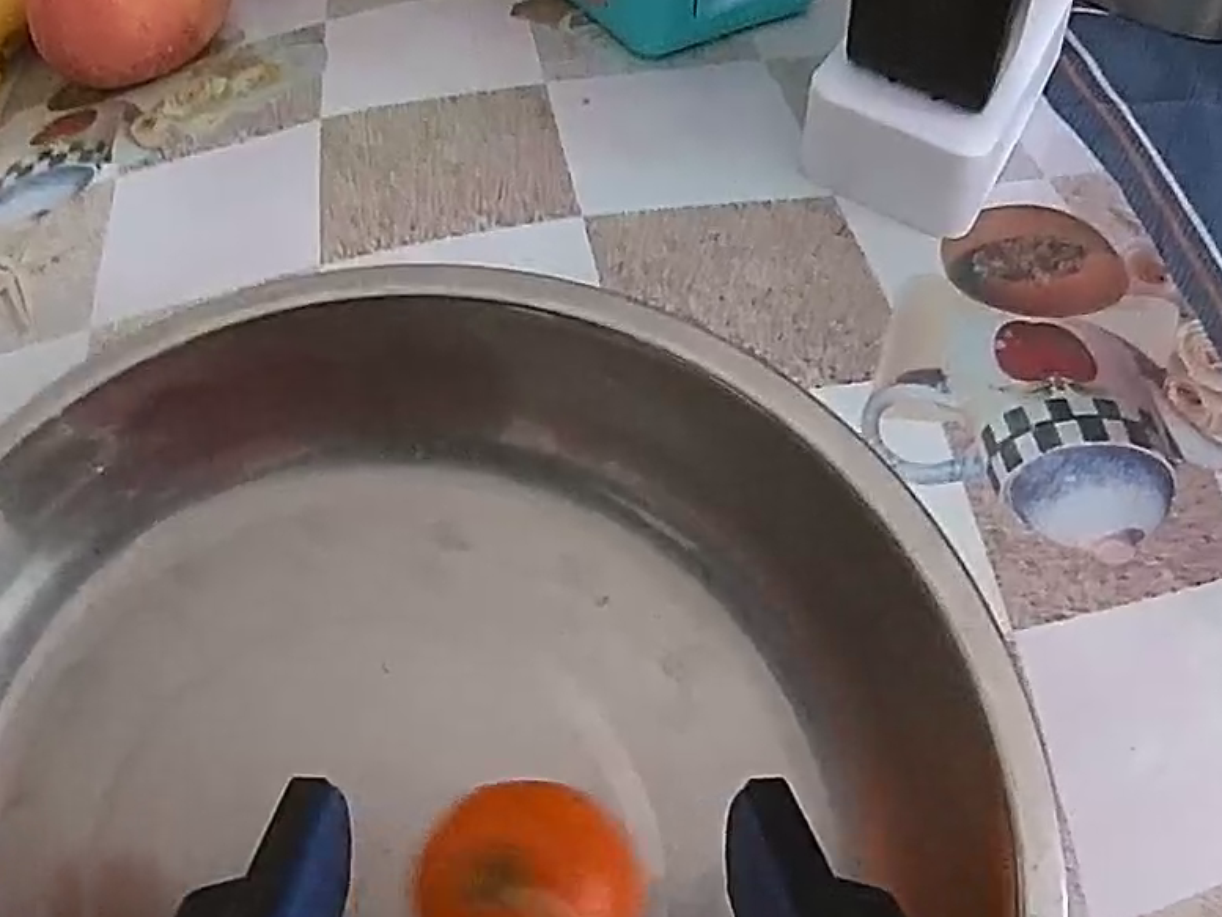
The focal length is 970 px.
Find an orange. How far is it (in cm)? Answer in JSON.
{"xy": [530, 891], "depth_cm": 13.4}
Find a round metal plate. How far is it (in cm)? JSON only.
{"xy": [408, 535], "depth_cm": 19.6}
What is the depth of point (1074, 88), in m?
0.24
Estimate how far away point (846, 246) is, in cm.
21.9
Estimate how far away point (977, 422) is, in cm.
19.3
